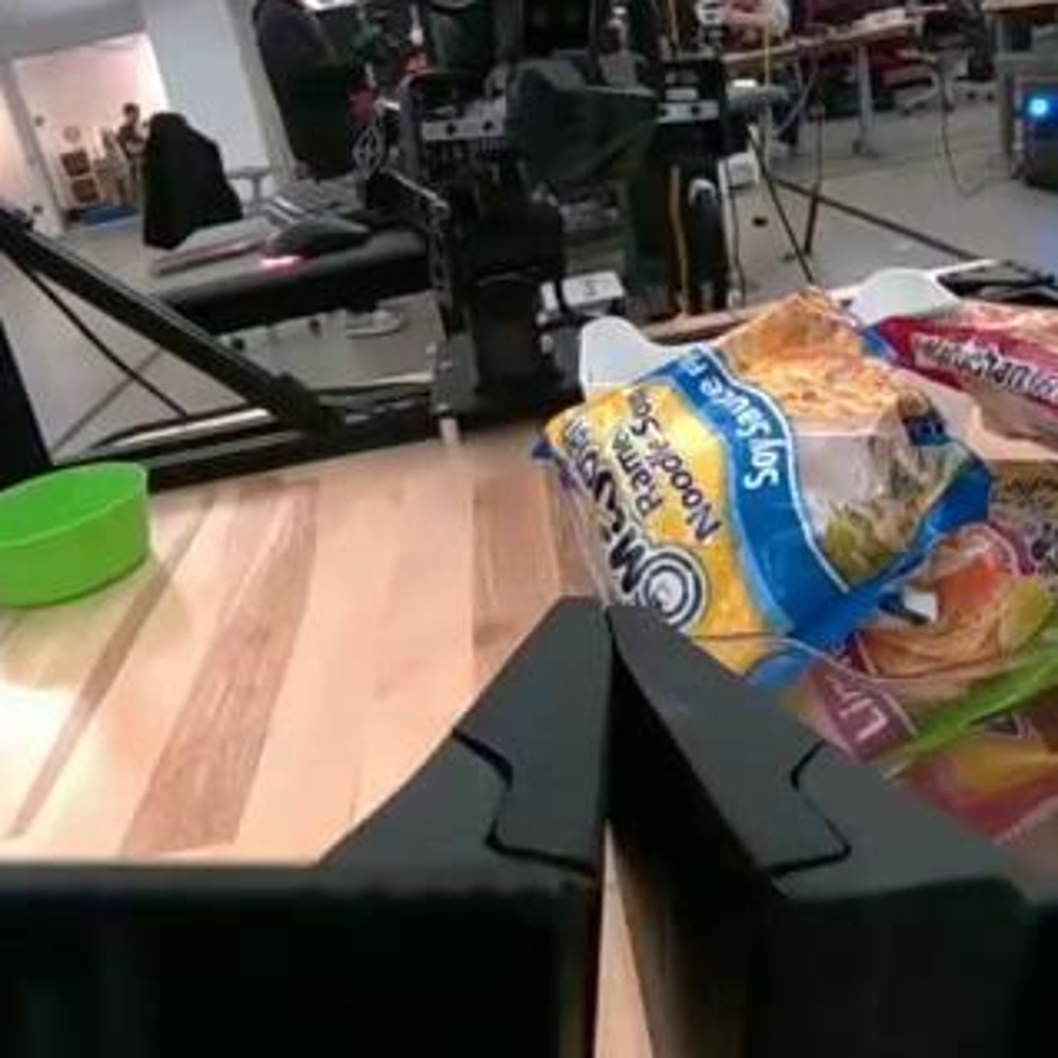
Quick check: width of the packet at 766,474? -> 9.7 cm
